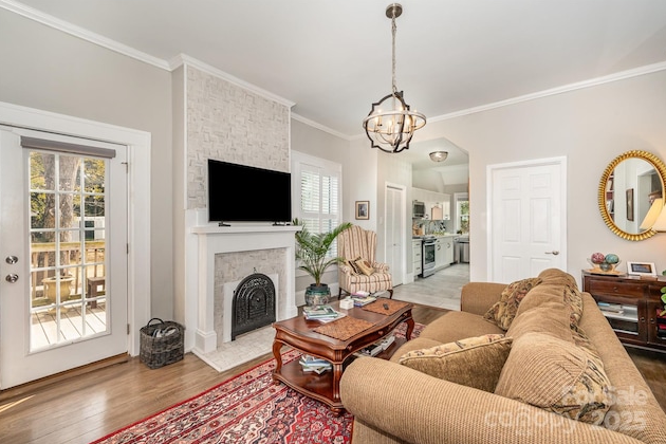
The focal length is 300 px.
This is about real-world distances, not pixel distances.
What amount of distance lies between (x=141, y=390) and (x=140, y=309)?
87 cm

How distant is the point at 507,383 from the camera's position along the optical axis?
0.98 m

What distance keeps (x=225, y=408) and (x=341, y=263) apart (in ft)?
9.61

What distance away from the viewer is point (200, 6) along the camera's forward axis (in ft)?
7.58

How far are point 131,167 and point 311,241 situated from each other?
2399 millimetres

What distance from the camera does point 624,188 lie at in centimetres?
326

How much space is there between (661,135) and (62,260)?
19.5 ft

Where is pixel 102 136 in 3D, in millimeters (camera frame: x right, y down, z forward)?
(-2108, -776, 2697)

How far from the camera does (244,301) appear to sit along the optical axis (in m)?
3.38

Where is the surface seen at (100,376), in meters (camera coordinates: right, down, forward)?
(-1.97, 1.31, 2.50)

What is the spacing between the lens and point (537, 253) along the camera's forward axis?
12.5 ft

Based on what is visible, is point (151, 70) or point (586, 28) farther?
point (151, 70)

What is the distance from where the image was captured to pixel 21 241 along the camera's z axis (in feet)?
7.70

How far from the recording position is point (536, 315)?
55.1 inches

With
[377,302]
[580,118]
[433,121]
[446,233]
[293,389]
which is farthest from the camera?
[446,233]

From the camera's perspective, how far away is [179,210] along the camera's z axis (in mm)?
3090

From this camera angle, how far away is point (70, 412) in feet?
6.71

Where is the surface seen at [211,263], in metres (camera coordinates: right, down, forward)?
(-1.24, 0.43, 3.03)

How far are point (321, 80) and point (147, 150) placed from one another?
2.05 meters

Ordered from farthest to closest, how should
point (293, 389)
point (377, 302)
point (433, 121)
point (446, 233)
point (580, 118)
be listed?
point (446, 233)
point (433, 121)
point (580, 118)
point (377, 302)
point (293, 389)

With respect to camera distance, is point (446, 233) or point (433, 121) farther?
point (446, 233)

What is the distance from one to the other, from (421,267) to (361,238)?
2.59m

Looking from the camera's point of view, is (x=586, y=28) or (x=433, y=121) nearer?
(x=586, y=28)
